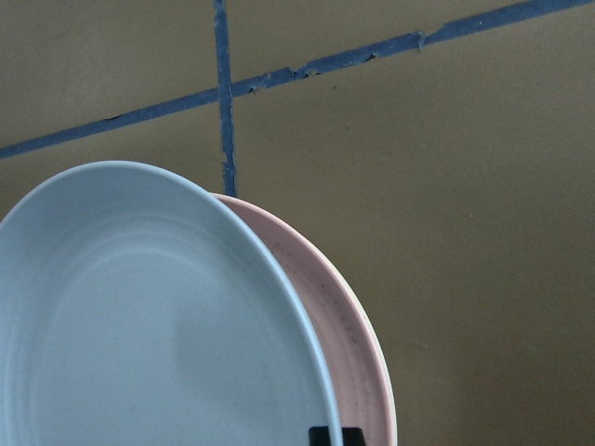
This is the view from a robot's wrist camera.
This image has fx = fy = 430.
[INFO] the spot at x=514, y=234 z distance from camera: 21.4 centimeters
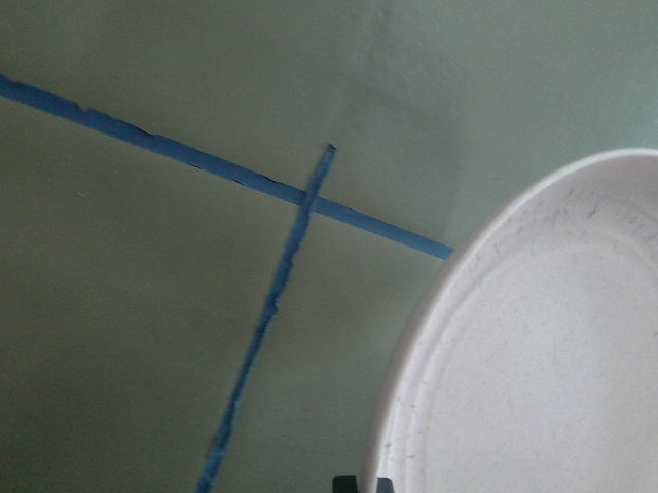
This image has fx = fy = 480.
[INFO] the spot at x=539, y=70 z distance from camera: 36.2 centimeters
